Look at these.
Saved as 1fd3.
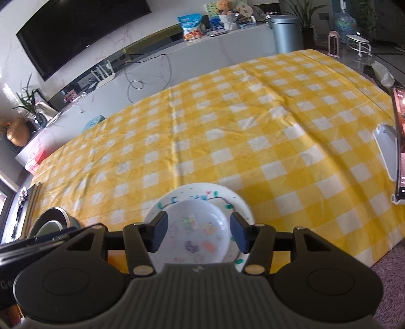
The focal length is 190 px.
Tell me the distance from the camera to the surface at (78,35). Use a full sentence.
Seen from the camera, the surface at (78,35) lies at a depth of 1036mm.
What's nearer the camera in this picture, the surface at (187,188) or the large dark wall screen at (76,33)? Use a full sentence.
Between the surface at (187,188) and the large dark wall screen at (76,33), the one more in the foreground is the surface at (187,188).
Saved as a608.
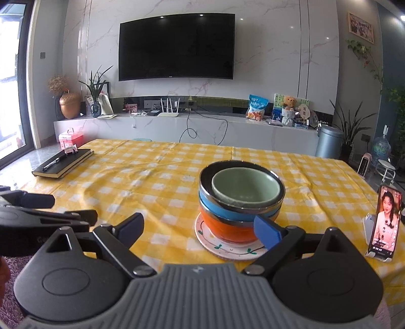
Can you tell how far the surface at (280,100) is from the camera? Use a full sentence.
From where the picture was taken, the surface at (280,100) is about 1678mm away.
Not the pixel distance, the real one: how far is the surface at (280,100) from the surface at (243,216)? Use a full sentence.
The distance of the surface at (280,100) from the surface at (243,216) is about 1804mm.
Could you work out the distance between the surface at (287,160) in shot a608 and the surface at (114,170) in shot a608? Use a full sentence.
The real-world distance between the surface at (287,160) in shot a608 and the surface at (114,170) in shot a608 is approximately 578mm.
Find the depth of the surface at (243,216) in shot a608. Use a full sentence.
The range from the camera to the surface at (243,216) in shot a608 is 222mm.
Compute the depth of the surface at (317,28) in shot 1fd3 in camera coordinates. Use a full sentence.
From where the picture was taken, the surface at (317,28) in shot 1fd3 is about 1316mm away.
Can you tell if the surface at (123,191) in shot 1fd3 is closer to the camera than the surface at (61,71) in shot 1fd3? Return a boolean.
true
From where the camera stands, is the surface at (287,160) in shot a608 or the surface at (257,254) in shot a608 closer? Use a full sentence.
Of the surface at (287,160) in shot a608 and the surface at (257,254) in shot a608, the camera is closer to the surface at (257,254) in shot a608.
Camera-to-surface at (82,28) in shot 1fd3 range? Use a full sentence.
The estimated depth of the surface at (82,28) in shot 1fd3 from the camera is 1000mm.
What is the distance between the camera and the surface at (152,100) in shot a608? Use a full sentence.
The surface at (152,100) in shot a608 sits 1902mm from the camera.
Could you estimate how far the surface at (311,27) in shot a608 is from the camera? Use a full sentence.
The scene depth at the surface at (311,27) in shot a608 is 1276mm.
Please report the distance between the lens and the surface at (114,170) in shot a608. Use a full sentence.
The surface at (114,170) in shot a608 sits 518mm from the camera.
